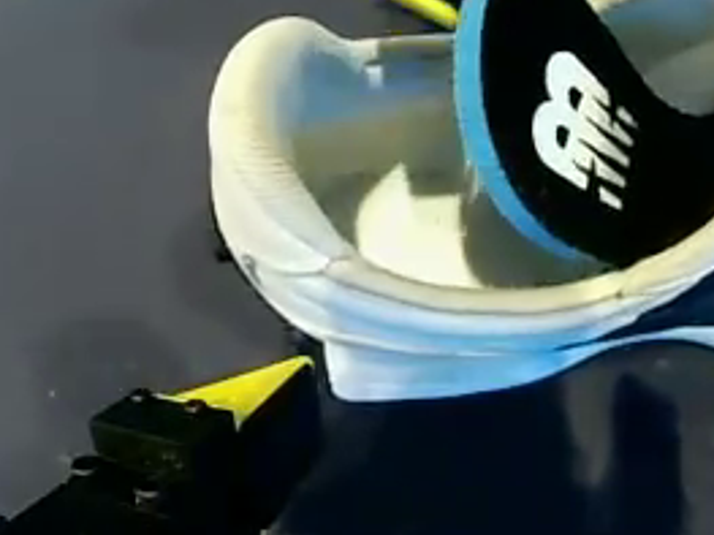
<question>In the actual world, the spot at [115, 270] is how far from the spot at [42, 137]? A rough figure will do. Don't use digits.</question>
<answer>nine centimetres</answer>
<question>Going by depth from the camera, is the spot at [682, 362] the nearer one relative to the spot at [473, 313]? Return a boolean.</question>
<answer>false</answer>
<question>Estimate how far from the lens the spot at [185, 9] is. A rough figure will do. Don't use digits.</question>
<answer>twenty-seven centimetres</answer>
